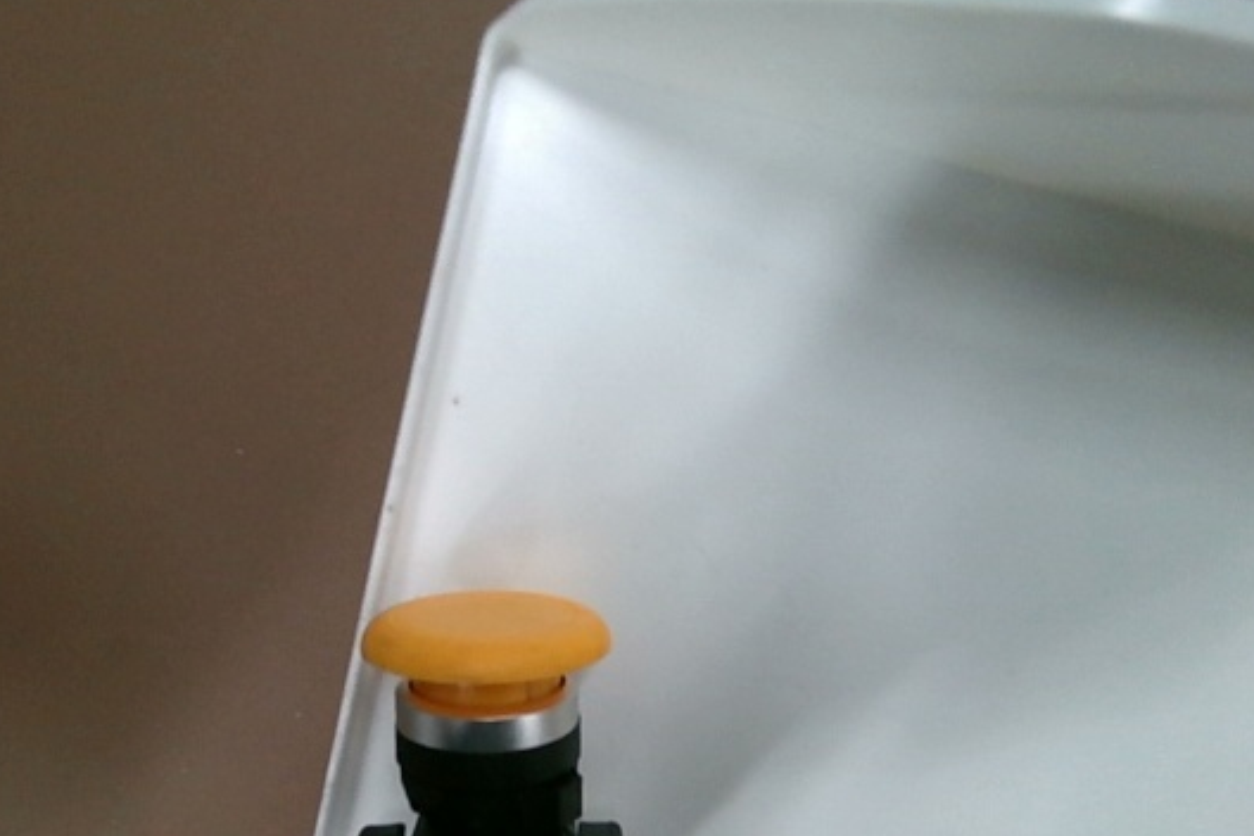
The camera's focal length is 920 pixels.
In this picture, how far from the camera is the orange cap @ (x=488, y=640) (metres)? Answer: 0.134
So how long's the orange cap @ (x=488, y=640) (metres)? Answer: 0.036
